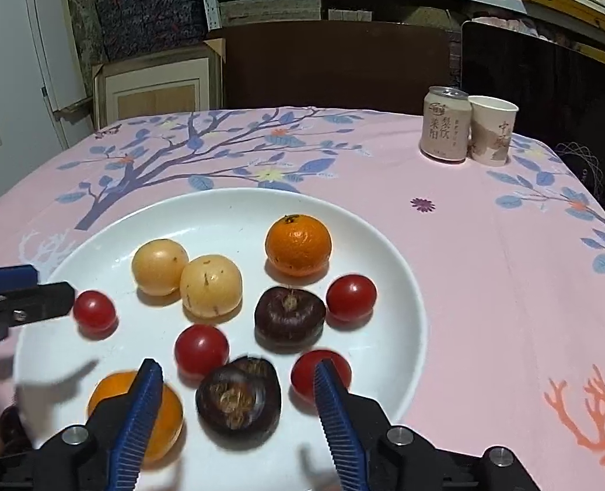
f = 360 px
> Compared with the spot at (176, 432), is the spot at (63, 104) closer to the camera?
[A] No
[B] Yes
[A] No
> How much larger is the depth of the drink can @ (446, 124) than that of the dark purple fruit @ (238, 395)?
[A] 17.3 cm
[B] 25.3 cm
[B] 25.3 cm
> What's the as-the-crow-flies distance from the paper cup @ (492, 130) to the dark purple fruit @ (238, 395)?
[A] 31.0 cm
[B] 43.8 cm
[B] 43.8 cm
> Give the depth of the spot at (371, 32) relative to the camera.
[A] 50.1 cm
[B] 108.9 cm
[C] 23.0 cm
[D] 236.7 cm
[B] 108.9 cm
